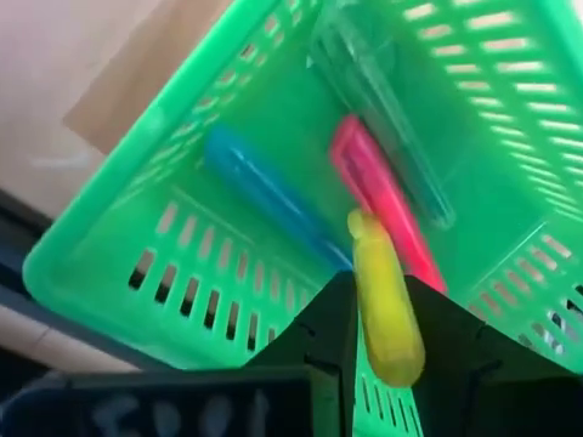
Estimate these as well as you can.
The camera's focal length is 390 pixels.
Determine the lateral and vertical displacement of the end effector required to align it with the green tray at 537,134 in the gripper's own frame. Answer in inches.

Right: 1.8 in, up: 1.6 in

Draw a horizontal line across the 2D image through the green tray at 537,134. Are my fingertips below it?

Yes

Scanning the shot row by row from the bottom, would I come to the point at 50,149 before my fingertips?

No

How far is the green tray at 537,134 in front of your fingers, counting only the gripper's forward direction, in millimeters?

20 mm

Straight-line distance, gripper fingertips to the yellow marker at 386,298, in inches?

0.9 in

